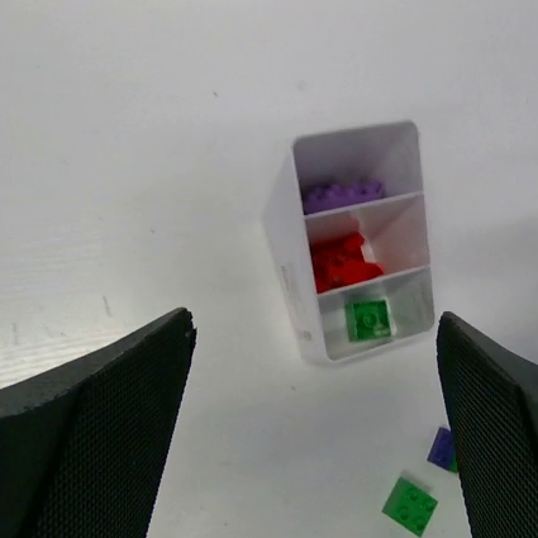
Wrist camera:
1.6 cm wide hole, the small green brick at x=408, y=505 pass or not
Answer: no
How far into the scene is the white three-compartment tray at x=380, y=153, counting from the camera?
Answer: about 38 cm
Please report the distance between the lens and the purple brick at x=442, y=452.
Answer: about 42 cm
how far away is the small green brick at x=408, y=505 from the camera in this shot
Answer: about 40 cm
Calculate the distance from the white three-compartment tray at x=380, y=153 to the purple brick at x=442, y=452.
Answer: about 26 cm
